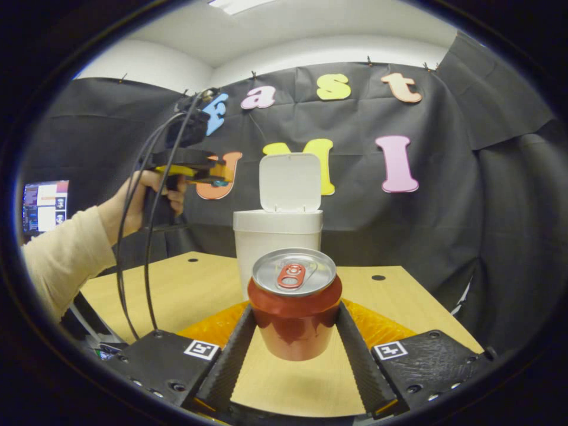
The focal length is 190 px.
<question>How far from pixel (281, 180) is the wooden desktop at pixel (184, 290)? I need it in inches.</question>
<answer>Around 21.3 inches</answer>
<question>Find the bin. Give the pixel, then the depth in inches.</question>
<answer>(277, 239), 15.6 inches</answer>
<question>Point to a red pop can.</question>
<answer>(294, 310)</answer>
<question>How far away does pixel (379, 247) sit from the point where this was shot? I need it in inches.</question>
<answer>Around 29.3 inches</answer>
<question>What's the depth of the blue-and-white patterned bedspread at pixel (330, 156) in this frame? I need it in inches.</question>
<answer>No blue-and-white patterned bedspread in view, so I can't say.</answer>
<question>Find the depth of pixel (405, 132). I need it in inches.</question>
<answer>Around 26.1 inches</answer>
